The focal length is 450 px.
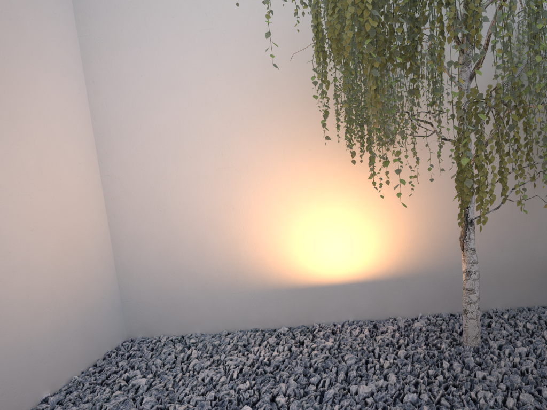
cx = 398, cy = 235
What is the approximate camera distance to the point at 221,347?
2.93 metres

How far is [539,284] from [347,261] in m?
1.41

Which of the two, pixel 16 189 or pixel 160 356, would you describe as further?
pixel 160 356

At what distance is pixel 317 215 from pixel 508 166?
1.36m

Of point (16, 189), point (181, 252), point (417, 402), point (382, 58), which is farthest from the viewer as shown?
point (181, 252)

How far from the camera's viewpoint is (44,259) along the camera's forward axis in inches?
96.9

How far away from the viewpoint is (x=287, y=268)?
3164mm

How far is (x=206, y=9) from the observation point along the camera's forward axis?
285 cm

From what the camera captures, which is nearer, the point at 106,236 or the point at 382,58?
the point at 382,58

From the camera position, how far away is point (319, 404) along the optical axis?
2170 mm

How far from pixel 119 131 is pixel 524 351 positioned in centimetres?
294

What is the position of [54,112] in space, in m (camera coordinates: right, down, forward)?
(-2.01, -0.71, 2.59)

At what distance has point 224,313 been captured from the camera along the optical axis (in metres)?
3.20

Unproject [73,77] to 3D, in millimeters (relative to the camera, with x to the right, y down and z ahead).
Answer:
(-2038, -981, 2783)

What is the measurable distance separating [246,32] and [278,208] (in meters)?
1.15

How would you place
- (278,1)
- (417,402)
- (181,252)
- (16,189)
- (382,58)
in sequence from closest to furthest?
(382,58) → (417,402) → (16,189) → (278,1) → (181,252)

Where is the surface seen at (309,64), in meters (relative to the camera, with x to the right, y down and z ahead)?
(-0.62, -1.12, 2.94)

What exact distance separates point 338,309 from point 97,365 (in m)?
1.52

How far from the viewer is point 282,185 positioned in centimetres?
306

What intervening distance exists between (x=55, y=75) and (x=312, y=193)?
64.3 inches

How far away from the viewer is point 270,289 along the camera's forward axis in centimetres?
318

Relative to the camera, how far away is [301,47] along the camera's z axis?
2916 mm

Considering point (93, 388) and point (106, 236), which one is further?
point (106, 236)
